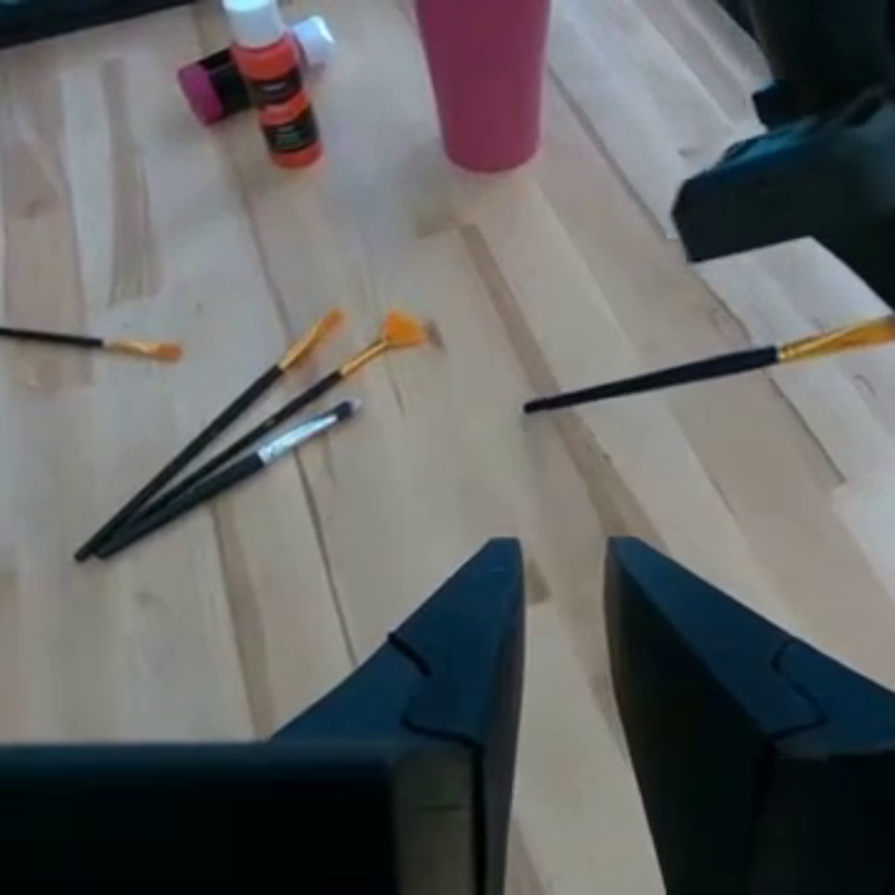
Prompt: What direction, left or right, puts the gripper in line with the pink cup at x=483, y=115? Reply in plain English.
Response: The lateral correction needed for the pink cup at x=483, y=115 is to the left.

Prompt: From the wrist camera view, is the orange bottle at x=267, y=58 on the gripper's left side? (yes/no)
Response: Yes.

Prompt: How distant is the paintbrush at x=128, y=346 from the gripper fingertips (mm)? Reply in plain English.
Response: The straight-line distance between the gripper tips and the paintbrush at x=128, y=346 is 381 millimeters.

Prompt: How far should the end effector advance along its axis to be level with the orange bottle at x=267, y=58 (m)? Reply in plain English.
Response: Looking down the gripper's axis, the fingertips are behind the orange bottle at x=267, y=58 by 0.381 meters.

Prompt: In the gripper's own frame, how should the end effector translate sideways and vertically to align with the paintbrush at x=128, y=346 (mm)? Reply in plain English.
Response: The in-plane displacement from the gripper axis to the paintbrush at x=128, y=346 amounts to 207 millimeters left and 46 millimeters down.

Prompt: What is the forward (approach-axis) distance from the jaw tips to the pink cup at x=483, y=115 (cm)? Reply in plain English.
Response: Only counting the approach direction, the pink cup at x=483, y=115 is forward of the fingertip plane by 39.0 centimeters.

